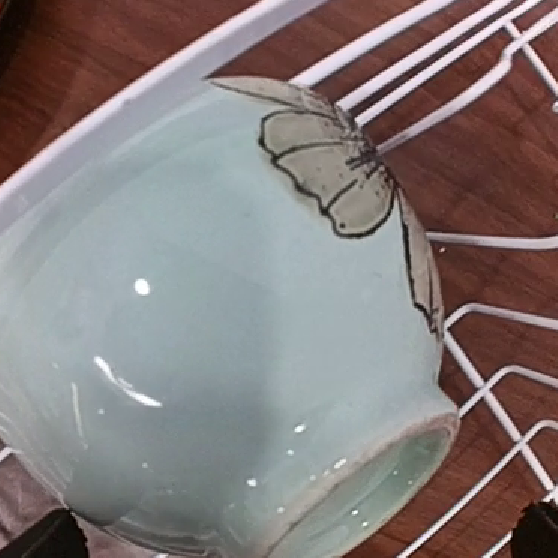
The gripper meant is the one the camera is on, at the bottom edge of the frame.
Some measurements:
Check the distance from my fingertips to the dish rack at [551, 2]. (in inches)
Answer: 10.7 in
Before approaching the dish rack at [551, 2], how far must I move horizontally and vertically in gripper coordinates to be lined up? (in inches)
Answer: right: 5.3 in; up: 5.1 in
